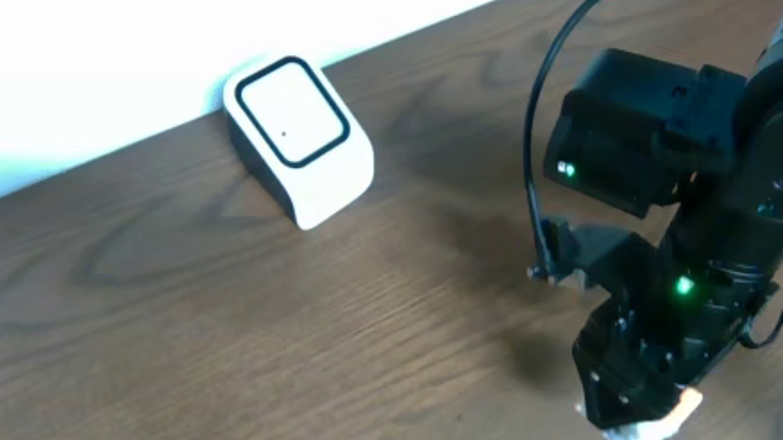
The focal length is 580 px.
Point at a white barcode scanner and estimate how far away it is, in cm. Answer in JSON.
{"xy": [299, 138], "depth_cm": 48.0}
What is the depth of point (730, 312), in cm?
29.6
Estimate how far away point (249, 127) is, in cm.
46.5
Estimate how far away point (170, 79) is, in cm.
49.9
